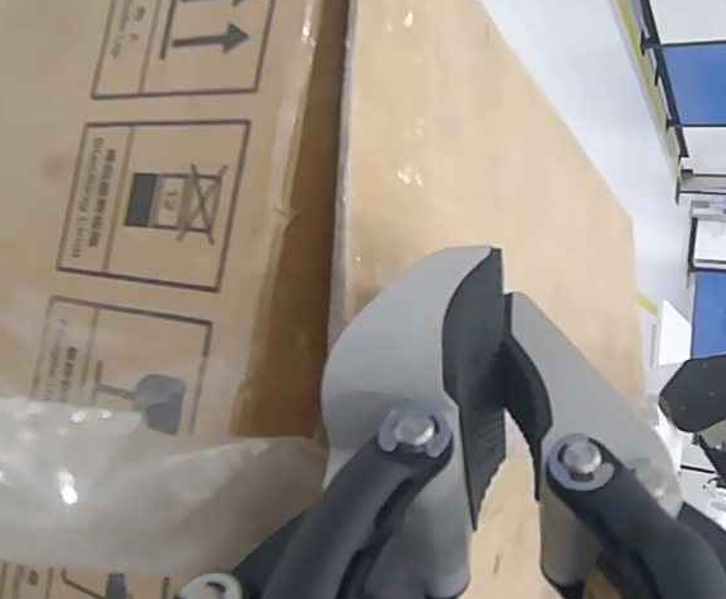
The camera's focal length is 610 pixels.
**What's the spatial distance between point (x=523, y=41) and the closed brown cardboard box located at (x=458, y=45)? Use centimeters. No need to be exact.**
222 cm

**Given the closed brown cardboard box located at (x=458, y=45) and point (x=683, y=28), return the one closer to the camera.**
The closed brown cardboard box located at (x=458, y=45)

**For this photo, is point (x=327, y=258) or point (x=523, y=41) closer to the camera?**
Point (x=327, y=258)

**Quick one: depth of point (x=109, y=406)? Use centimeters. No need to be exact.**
13 cm

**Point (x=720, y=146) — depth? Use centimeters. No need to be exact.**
459 cm

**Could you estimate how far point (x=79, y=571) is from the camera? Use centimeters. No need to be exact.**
13 cm

